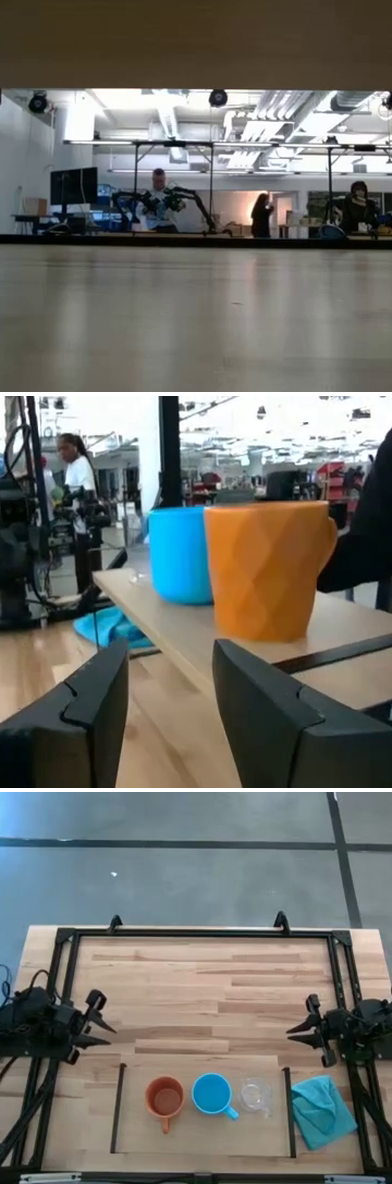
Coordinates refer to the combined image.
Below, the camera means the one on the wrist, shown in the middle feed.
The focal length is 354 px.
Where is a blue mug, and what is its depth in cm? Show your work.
Position in the image: (177, 554)
Edges: (174, 507), (182, 602)
Span in pixels = √((182 − 174)² + (602 − 507)²) = 95 px
Real span ≈ 9.2 cm
Distance = focal length × real span ÷ span in pixels = 354 × 9.2 ÷ 95 = 34.3 cm
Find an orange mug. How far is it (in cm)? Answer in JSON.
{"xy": [267, 565], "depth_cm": 23.8}
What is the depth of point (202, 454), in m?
4.80
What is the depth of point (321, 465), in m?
4.95
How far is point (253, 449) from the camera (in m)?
4.83
